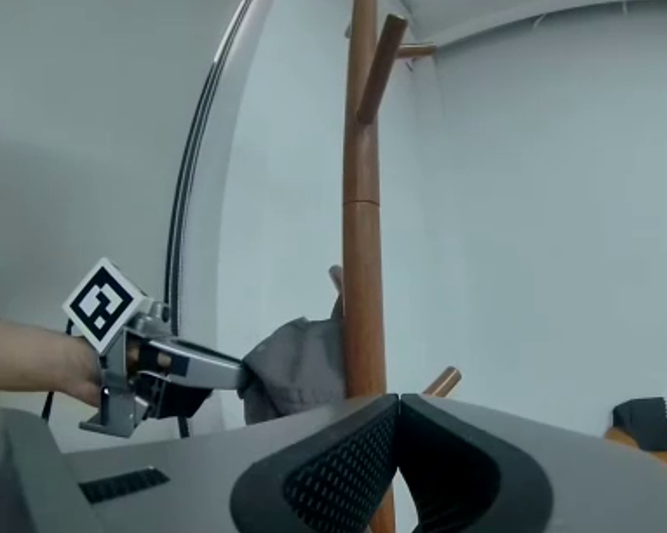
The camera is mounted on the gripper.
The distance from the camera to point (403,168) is 107.7cm.
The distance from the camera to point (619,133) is 62.0cm.
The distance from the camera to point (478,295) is 105.9cm.
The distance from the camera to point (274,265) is 58.4cm.
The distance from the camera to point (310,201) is 67.2cm.
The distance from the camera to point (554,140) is 83.1cm.
